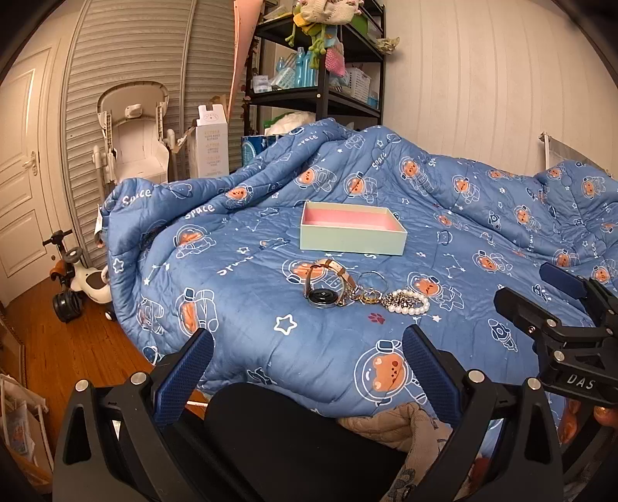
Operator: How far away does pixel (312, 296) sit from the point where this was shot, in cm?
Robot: 31.3 cm
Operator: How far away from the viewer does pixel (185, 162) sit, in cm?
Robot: 131.4 cm
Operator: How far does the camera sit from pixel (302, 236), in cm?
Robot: 42.3 cm
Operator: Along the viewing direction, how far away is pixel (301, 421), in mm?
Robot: 201 mm
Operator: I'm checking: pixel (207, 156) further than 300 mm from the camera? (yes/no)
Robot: Yes
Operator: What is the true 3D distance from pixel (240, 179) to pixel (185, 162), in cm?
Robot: 103.7 cm
